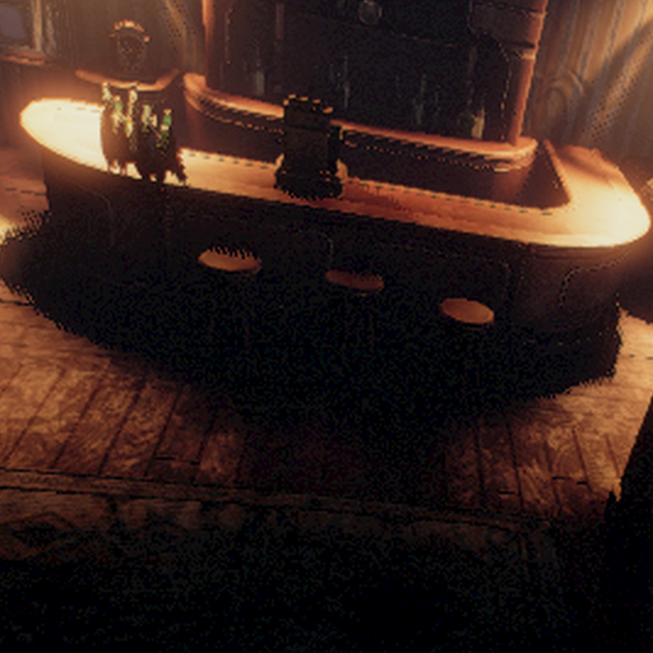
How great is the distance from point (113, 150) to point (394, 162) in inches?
103

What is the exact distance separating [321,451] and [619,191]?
411 cm

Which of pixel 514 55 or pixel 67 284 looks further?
pixel 514 55

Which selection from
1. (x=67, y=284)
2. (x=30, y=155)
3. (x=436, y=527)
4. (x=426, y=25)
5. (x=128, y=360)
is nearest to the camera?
(x=436, y=527)

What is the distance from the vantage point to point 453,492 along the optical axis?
4.79 meters

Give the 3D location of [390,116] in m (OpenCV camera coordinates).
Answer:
(0.70, -1.99, 8.17)

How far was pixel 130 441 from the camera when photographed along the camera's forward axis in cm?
504

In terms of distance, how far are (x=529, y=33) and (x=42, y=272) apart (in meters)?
4.75

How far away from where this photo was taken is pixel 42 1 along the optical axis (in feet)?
27.9

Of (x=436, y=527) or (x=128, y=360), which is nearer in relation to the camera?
(x=436, y=527)

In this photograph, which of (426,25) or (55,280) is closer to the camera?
(55,280)

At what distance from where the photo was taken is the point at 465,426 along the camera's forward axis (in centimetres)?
543

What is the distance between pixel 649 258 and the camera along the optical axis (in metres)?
7.46

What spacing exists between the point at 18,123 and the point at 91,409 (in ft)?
15.4

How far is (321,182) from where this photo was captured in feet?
20.3

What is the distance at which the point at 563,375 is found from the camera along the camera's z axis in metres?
6.18

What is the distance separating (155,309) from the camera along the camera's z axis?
650cm

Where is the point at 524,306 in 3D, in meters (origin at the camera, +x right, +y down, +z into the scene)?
(1.62, -0.16, 6.28)

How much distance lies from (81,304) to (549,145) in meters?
4.80

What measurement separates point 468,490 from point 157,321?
277cm

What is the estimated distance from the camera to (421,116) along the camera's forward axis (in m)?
8.10

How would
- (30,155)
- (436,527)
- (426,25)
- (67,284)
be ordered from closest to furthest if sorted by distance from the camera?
(436,527) → (67,284) → (426,25) → (30,155)

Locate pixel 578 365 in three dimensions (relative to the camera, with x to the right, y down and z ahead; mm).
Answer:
(2113, 315, 6343)
